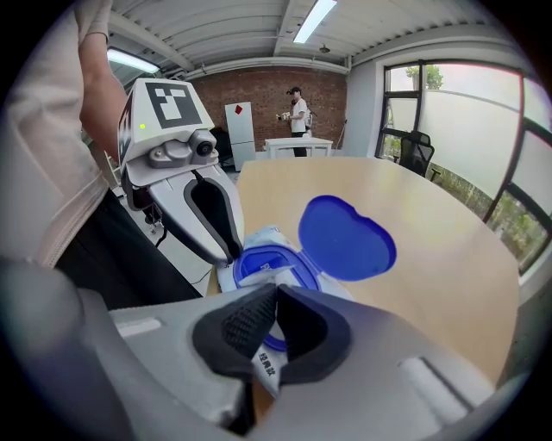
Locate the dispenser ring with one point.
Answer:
[250, 258]

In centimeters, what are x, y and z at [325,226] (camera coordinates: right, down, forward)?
(9.9, 1.4, 25.6)

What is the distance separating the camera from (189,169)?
0.12 m

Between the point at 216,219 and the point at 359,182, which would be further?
the point at 359,182

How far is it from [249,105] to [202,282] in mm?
3227

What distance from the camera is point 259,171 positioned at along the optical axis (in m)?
0.54

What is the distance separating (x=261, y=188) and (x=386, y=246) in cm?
36.5

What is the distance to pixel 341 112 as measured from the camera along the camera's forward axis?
9.490 ft

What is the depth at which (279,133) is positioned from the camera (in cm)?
318.9

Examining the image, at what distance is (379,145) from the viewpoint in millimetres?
2480

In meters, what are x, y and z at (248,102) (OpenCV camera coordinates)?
(-0.600, -2.469, 2.169)

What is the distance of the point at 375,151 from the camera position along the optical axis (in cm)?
261.1

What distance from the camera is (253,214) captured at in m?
0.30

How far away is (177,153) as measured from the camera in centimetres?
9.6

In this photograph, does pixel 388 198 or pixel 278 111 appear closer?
pixel 388 198

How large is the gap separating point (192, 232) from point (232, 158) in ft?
12.61

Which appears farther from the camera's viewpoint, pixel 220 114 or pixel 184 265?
pixel 220 114

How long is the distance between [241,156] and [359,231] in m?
3.22
